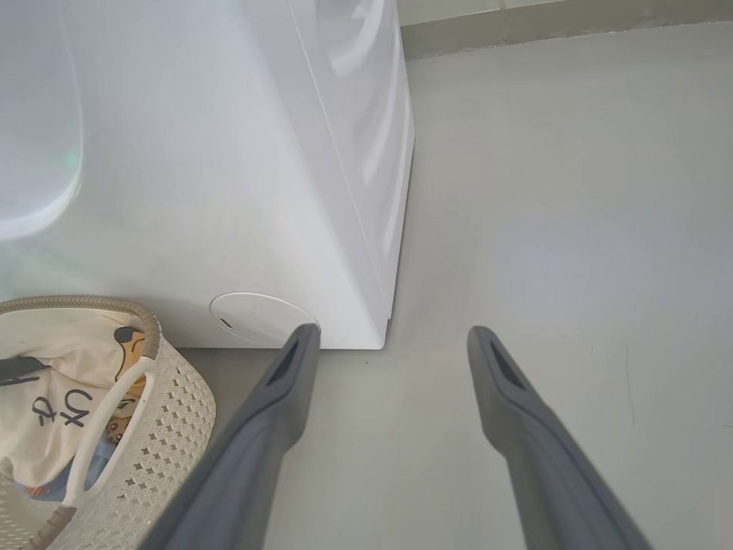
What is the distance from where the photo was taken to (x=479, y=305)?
1.330 ft

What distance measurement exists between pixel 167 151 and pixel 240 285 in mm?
129

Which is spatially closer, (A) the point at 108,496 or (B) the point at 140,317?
(A) the point at 108,496

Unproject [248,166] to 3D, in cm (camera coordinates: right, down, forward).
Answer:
(-6.6, -6.1, 21.2)

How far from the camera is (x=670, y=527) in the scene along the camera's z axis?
0.815ft

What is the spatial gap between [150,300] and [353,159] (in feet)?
0.769

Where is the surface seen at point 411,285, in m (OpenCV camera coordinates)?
(0.054, 0.013, 0.444)

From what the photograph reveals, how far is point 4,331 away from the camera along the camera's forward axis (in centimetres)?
40.3

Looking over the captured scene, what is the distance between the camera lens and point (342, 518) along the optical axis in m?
0.311

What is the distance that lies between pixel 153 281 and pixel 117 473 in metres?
0.150

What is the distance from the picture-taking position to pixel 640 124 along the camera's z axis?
51.9 centimetres

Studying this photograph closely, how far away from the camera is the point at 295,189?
0.221 m

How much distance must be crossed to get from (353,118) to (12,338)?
44.4 cm

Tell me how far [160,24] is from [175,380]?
0.925 feet

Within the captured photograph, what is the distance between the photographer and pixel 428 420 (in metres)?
0.343

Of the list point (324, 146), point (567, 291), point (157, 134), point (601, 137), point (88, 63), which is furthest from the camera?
point (601, 137)

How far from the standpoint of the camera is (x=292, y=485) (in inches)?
13.33

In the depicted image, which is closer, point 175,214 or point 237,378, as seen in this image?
point 175,214

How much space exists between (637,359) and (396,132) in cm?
36.3

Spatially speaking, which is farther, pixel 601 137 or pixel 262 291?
pixel 601 137

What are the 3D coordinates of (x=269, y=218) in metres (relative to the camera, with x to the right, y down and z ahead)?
(-0.063, -0.037, 0.244)

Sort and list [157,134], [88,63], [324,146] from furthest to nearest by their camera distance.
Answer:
[324,146] → [157,134] → [88,63]

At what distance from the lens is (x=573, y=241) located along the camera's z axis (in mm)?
426
